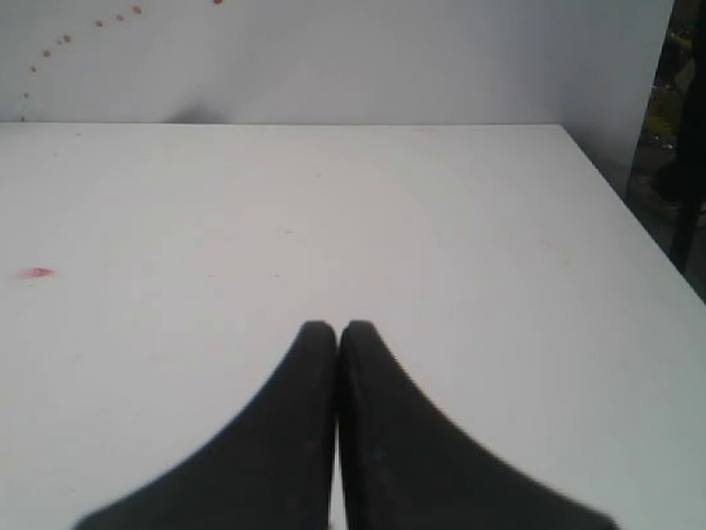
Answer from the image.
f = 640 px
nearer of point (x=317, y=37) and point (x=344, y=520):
Point (x=344, y=520)
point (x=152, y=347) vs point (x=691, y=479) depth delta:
2.6 inches
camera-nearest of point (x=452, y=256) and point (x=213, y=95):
Point (x=452, y=256)
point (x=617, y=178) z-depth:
31.0 inches
